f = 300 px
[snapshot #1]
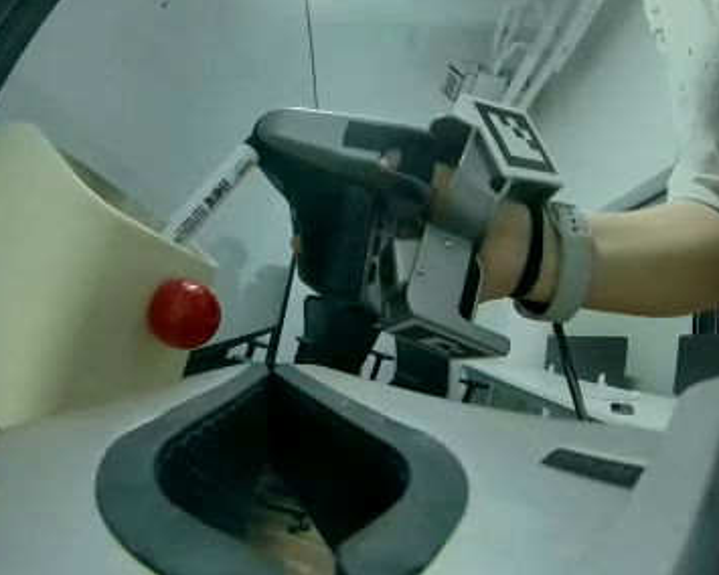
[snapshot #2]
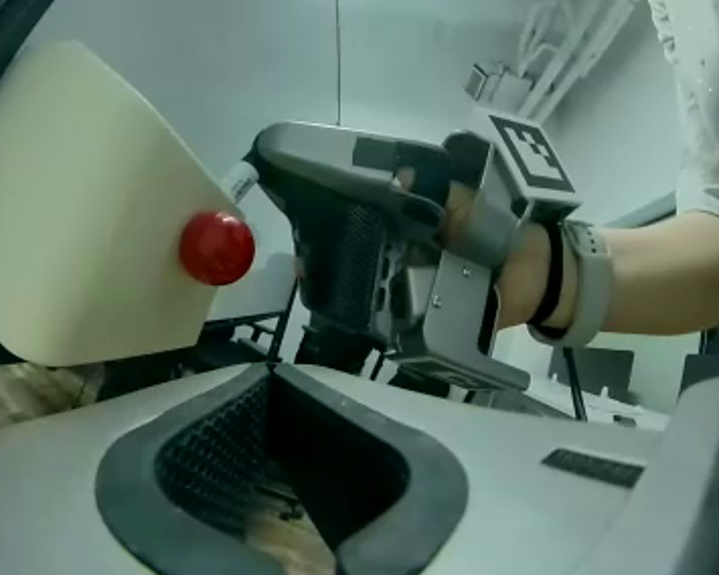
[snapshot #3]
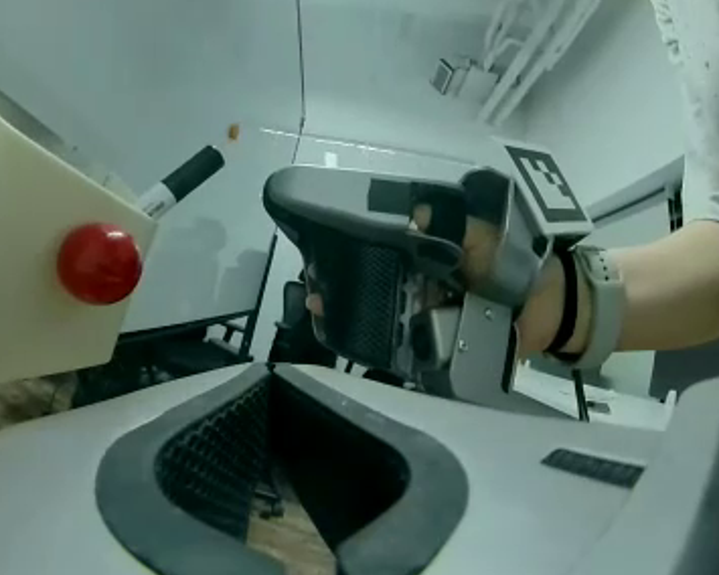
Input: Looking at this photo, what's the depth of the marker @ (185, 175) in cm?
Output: From where the picture was taken, the marker @ (185, 175) is about 13.9 centimetres away.
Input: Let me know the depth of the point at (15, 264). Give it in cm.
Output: The distance from the camera to the point at (15, 264) is 5.6 centimetres.
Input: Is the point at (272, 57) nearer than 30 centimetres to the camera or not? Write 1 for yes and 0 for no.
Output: 0
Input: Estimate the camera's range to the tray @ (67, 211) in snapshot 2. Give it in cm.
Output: The camera depth at the tray @ (67, 211) in snapshot 2 is 5.9 centimetres.
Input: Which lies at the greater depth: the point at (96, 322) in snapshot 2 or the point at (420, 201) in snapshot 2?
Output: Out of the point at (96, 322) in snapshot 2 and the point at (420, 201) in snapshot 2, the one further from the camera is the point at (420, 201) in snapshot 2.
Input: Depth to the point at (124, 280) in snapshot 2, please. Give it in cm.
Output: Looking through the camera, the point at (124, 280) in snapshot 2 is about 8.2 centimetres away.
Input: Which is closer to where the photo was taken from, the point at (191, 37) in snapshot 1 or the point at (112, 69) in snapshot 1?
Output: Between the point at (191, 37) in snapshot 1 and the point at (112, 69) in snapshot 1, the lens is nearest to the point at (112, 69) in snapshot 1.
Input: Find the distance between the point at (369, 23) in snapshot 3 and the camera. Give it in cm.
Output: The distance from the camera to the point at (369, 23) in snapshot 3 comes out to 234.9 centimetres.
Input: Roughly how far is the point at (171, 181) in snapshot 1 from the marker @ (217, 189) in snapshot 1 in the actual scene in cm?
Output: The point at (171, 181) in snapshot 1 and the marker @ (217, 189) in snapshot 1 are 16.5 centimetres apart.
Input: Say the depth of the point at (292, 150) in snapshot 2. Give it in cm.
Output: Measured from the camera, the point at (292, 150) in snapshot 2 is 14.6 centimetres away.
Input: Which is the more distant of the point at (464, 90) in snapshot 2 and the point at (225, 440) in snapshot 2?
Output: Depth comparison of the point at (464, 90) in snapshot 2 and the point at (225, 440) in snapshot 2: the farther is the point at (464, 90) in snapshot 2.
